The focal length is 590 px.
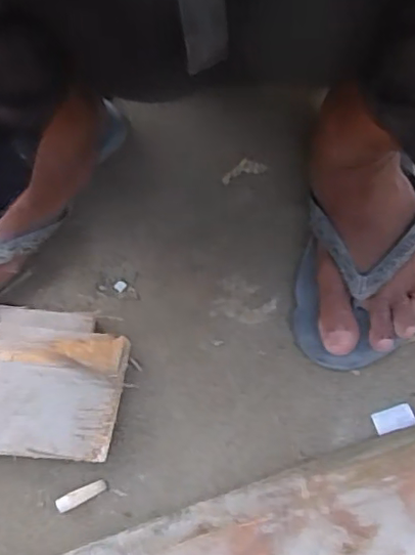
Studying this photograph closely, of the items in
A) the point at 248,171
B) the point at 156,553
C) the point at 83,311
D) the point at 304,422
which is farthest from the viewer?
the point at 248,171

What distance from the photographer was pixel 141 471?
0.429 m

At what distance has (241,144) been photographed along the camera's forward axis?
22.09 inches

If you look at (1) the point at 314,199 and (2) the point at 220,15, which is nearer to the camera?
(2) the point at 220,15

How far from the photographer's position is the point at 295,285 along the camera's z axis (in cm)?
48.4

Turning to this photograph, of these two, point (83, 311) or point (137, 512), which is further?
point (83, 311)

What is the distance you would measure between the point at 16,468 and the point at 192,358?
0.511 ft

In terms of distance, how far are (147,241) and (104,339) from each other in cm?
10.1

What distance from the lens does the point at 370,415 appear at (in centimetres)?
43.5

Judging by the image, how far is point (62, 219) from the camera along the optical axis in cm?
52.6

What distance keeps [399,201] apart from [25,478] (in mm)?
361

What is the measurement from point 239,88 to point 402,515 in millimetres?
400

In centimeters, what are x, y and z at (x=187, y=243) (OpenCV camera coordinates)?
(-1.6, -2.8, 52.2)

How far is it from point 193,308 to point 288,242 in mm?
104

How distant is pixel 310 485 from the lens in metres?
0.404

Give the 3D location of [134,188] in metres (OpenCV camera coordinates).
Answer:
(-0.063, -0.076, 0.548)

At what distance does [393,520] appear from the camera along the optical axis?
15.33 inches

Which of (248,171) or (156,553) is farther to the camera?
(248,171)

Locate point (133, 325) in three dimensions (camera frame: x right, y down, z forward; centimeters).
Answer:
(-6.0, 4.0, 48.9)

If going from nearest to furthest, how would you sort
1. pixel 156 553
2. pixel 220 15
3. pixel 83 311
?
pixel 220 15 < pixel 156 553 < pixel 83 311

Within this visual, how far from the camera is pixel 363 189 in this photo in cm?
45.6

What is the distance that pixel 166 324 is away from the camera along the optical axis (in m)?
0.489

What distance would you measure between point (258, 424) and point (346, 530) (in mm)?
102
